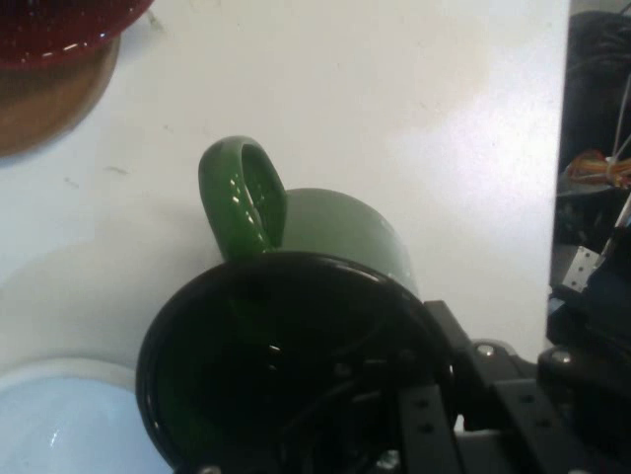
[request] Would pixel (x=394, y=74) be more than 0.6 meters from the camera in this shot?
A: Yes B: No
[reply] B
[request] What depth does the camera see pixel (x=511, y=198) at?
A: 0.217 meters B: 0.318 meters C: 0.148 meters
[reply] B
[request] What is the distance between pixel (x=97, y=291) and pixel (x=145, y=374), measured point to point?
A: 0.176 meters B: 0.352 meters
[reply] A
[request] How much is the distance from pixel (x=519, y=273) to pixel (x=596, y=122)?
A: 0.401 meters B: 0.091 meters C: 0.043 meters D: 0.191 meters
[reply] A
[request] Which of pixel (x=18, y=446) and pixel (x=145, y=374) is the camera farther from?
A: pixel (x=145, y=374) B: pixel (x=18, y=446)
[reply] B
